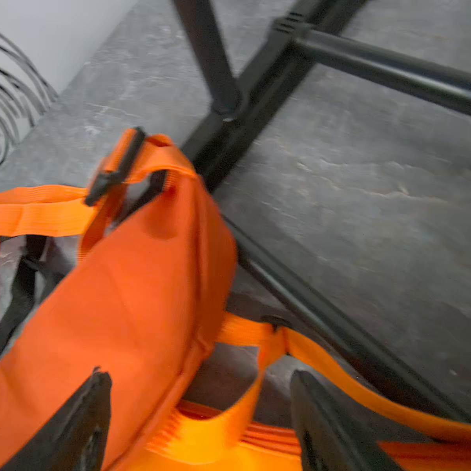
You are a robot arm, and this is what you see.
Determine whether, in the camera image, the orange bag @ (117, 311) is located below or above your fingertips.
above
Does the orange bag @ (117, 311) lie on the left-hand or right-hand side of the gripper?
left
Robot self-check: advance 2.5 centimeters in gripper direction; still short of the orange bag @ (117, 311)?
yes
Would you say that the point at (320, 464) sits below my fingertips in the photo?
yes
